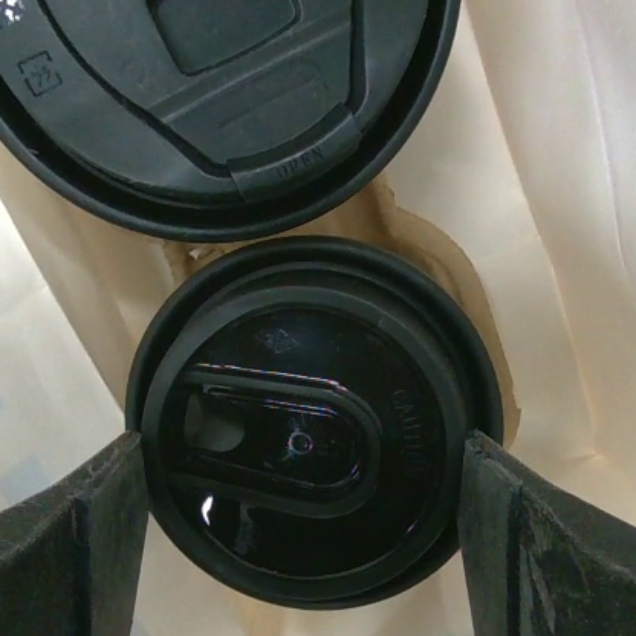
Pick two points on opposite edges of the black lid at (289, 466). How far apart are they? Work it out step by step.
Real size ≈ 7.8 cm
Opposite edges: (241, 589), (375, 251)
Size in the image = √((375 − 241)² + (589 − 251)²) = 364 px
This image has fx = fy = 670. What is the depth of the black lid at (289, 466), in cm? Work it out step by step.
Depth = focal length × real size / size in the image = 670 × 7.8 / 364 = 14.4 cm
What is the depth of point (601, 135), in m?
0.218
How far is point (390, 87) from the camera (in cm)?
11.9
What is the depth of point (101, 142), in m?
0.120
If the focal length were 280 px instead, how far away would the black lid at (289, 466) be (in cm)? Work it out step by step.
Depth = focal length × real size / size in the image = 280 × 7.8 / 364 = 6.0 cm
